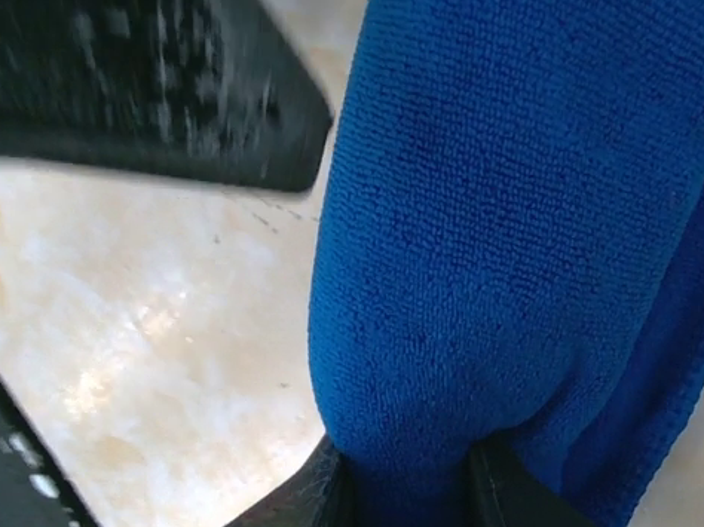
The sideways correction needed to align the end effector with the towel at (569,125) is 2 centimeters to the right.
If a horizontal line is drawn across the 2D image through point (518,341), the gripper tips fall below it.
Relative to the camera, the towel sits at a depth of 10 centimeters.
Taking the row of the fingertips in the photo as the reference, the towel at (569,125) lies above it.
